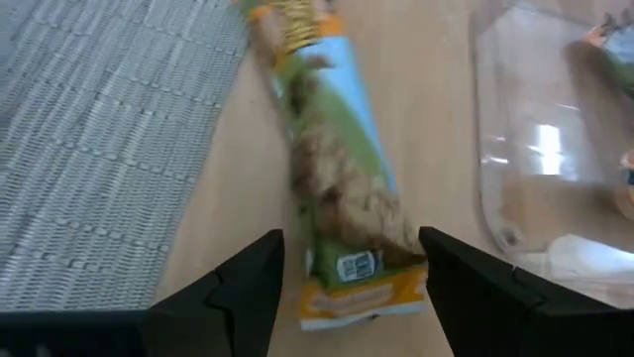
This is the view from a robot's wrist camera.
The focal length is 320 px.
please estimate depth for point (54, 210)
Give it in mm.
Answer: 100 millimetres
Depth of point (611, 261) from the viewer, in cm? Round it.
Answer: 14 centimetres
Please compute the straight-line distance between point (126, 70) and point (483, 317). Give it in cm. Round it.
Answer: 14 centimetres
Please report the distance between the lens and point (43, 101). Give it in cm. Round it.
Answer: 11 centimetres
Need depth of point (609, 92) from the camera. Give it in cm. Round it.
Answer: 17 centimetres
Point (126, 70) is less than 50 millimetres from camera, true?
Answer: nope
